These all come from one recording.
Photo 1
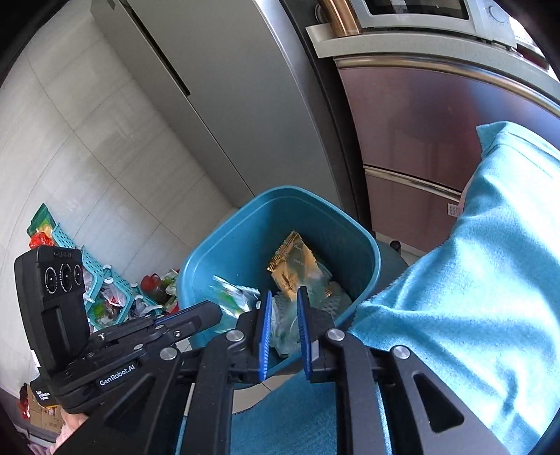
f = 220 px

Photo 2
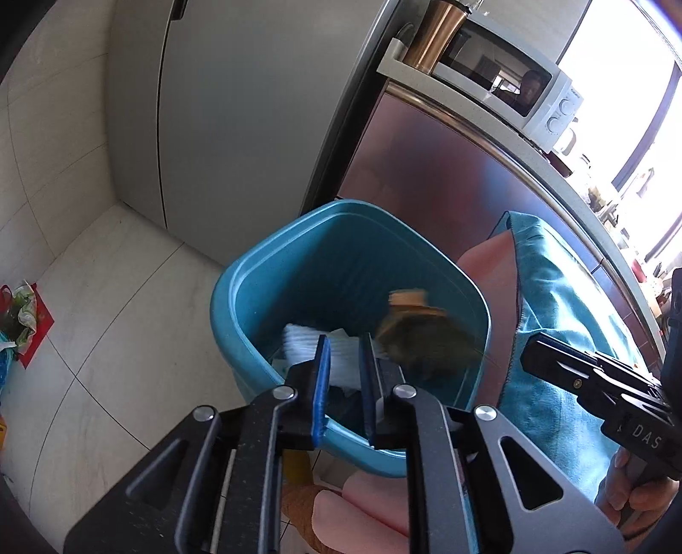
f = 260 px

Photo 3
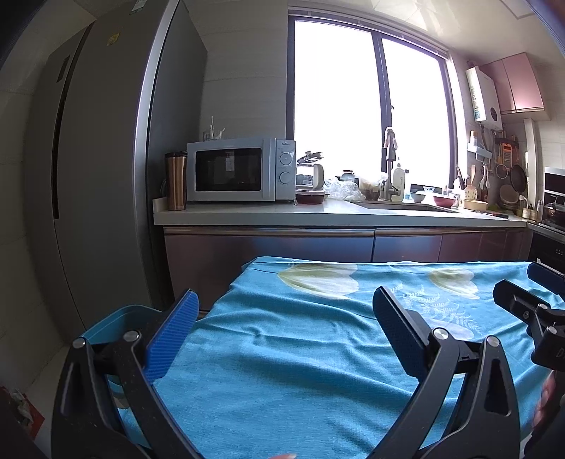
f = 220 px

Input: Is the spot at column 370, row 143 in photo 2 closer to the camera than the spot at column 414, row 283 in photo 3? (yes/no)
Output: no
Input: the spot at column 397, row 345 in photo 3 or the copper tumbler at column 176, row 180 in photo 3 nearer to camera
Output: spot at column 397, row 345 in photo 3
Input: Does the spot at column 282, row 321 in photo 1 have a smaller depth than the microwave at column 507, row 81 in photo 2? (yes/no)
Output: yes
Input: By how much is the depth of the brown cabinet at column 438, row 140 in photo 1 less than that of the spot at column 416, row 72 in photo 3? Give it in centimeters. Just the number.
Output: 77.0
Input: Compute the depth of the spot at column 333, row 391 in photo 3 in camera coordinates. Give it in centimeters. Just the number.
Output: 15.0
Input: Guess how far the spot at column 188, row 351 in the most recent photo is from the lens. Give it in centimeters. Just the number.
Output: 18.9
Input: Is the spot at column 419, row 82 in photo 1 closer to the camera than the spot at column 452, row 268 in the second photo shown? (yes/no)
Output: no
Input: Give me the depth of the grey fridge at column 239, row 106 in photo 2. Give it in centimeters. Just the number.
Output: 38.4
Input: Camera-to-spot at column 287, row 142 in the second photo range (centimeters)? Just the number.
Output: 42.0
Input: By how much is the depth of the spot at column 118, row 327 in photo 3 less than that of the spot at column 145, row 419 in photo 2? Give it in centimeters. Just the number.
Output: 18.4
